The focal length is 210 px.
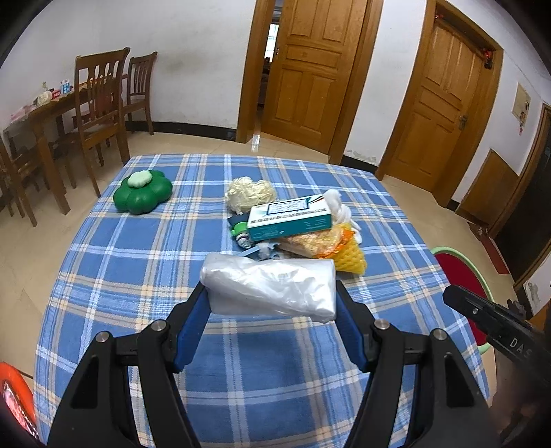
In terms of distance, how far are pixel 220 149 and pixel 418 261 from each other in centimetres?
175.2

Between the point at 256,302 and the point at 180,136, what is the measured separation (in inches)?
86.61

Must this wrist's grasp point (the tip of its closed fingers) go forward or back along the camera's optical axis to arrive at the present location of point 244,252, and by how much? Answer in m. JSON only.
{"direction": "forward", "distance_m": 0.093}

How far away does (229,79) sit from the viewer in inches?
57.92

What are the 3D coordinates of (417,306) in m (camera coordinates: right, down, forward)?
(0.185, 0.101, 0.212)

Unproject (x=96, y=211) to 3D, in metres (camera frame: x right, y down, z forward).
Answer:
(-0.276, -0.027, 0.246)

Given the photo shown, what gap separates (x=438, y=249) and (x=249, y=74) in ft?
5.881

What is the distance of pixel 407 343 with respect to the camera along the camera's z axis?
0.064 metres

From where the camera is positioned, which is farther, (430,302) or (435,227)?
(435,227)

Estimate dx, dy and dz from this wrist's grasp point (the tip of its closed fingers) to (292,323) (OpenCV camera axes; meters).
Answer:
(0.018, 0.056, 0.058)

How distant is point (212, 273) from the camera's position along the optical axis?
4.01 inches

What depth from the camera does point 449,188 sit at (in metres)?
1.657

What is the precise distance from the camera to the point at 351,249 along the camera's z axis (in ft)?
0.713

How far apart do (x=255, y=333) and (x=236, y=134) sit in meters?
1.939

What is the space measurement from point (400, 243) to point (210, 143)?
1845 millimetres

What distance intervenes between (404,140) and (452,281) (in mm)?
1854

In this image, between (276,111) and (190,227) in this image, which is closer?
(190,227)

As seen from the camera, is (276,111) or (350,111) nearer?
(350,111)

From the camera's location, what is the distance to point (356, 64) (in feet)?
4.079

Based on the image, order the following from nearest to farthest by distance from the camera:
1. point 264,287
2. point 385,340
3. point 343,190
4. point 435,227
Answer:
point 385,340, point 264,287, point 343,190, point 435,227

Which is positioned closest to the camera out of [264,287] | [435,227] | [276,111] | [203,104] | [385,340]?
[385,340]

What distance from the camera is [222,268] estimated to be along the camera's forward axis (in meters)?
0.103

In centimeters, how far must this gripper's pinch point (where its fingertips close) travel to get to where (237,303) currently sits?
3.1

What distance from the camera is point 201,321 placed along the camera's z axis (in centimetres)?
9.3

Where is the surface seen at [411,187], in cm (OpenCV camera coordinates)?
(147.3, -43.6, 189.8)

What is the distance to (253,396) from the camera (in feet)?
0.435

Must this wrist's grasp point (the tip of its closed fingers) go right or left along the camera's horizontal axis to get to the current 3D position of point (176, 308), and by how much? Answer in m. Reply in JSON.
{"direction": "left", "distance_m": 0.044}
